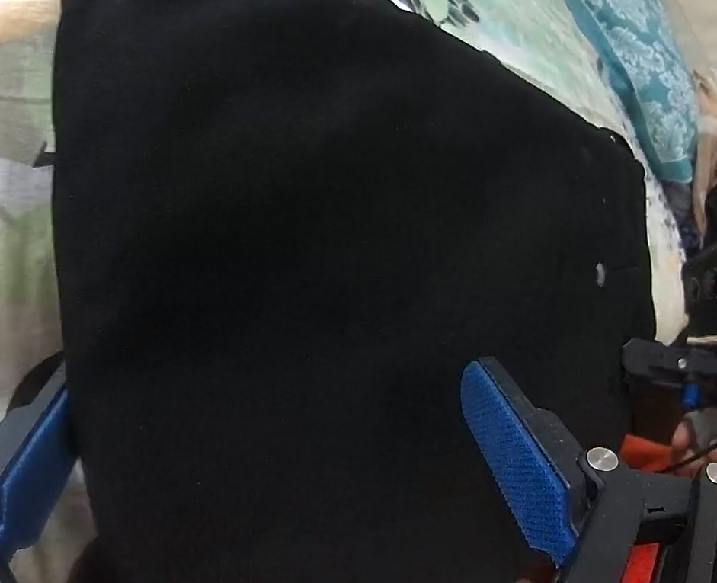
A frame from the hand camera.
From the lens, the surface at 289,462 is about 10.9cm away.
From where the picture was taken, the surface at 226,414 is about 10.2cm away.
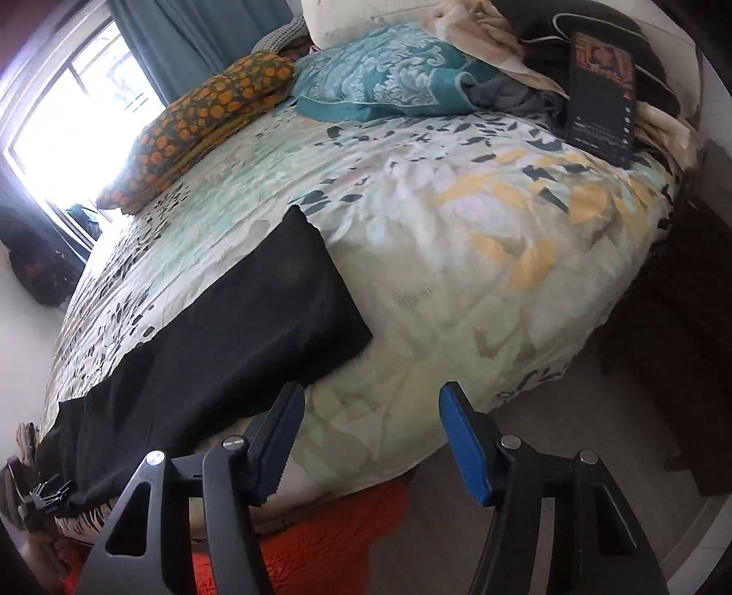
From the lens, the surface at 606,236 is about 14.3cm away.
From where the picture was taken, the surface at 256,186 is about 39.2cm away.
